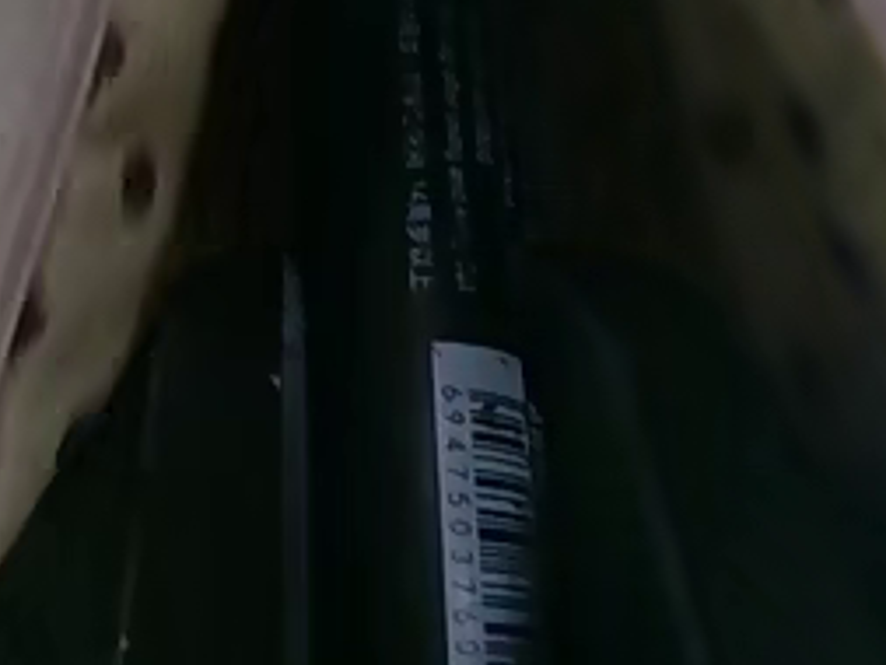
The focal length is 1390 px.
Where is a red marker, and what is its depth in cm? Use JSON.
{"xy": [450, 400], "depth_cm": 7.5}
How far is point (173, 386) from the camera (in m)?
0.073
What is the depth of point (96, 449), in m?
0.070
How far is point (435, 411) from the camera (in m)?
0.074
